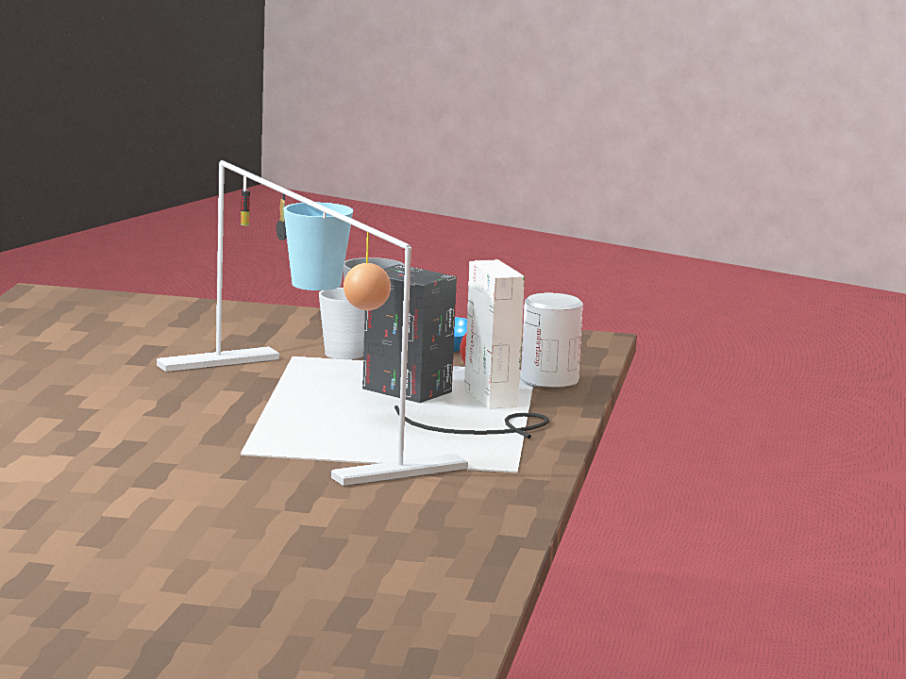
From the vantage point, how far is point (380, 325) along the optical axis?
125.92 inches

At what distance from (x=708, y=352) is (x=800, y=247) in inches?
34.15

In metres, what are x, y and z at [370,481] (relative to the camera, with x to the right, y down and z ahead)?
(-0.092, 0.159, 2.879)

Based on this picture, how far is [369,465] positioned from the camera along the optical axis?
2.905 metres

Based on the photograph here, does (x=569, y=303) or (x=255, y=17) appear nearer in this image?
(x=569, y=303)

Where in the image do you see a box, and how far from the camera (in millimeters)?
(422, 337), 3163 millimeters

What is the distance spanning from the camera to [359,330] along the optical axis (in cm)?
336.4

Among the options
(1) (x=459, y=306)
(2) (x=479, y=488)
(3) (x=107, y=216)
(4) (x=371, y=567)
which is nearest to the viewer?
(4) (x=371, y=567)

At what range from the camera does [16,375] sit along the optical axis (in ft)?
10.622

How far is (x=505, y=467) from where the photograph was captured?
9.681 ft

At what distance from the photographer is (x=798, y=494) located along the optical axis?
4.959 m

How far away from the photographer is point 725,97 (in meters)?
6.735

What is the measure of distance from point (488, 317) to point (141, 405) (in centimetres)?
43.8

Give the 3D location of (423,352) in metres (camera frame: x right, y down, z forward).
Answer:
(-0.037, 0.016, 3.170)

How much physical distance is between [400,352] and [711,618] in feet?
4.268

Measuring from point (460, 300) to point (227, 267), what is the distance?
0.642 m

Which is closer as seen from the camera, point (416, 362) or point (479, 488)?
point (479, 488)

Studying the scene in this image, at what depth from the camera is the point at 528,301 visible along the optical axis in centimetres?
326.4
